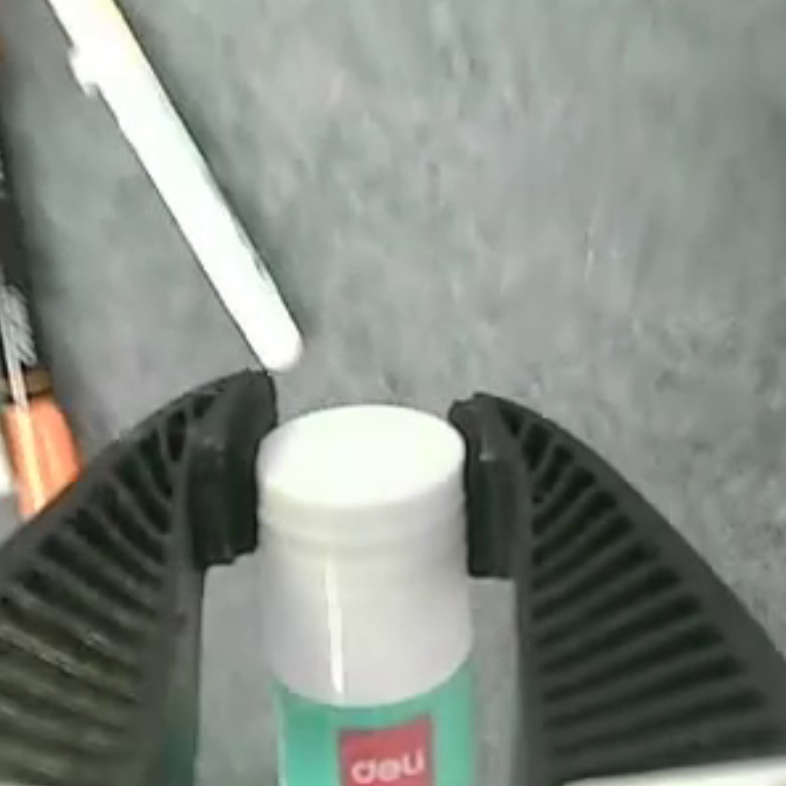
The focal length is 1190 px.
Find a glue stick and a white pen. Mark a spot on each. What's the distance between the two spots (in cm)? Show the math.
Glue stick: at (366, 628), depth ~ 11.6 cm
White pen: at (112, 70), depth ~ 26.6 cm
Offset across the image ~ 9.9 cm
Depth offset = 26.6 - 11.6 = 15.0 cm
Straight-line distance = sqrt(offset across the image**2 + depth offset**2) = sqrt(9.9**2 + 15.0**2) = 18.0 cm
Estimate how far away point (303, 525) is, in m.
0.12
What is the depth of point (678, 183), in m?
0.29
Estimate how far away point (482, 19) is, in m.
0.29
